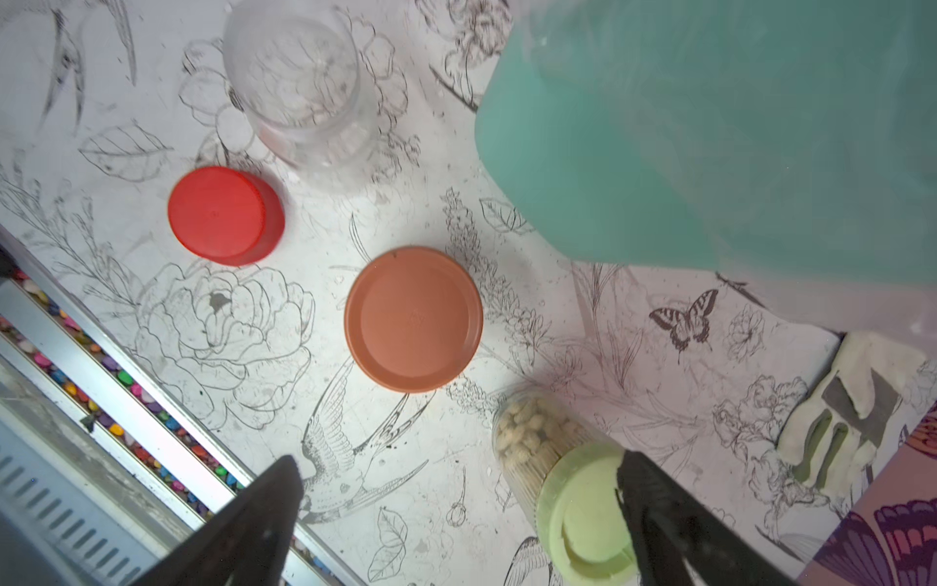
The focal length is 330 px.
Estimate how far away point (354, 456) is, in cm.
30.0
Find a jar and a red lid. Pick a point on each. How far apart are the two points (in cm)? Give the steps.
Jar: pixel (558, 458), depth ≈ 21.6 cm
Red lid: pixel (226, 210), depth ≈ 24.4 cm
Offset across the image ≈ 28.5 cm
Depth offset = 24.4 - 21.6 = 2.8 cm
Distance = √(offset across the image² + depth offset²) = √(28.5² + 2.8²) = 28.6 cm
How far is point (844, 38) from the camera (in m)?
0.071
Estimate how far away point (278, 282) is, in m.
0.280
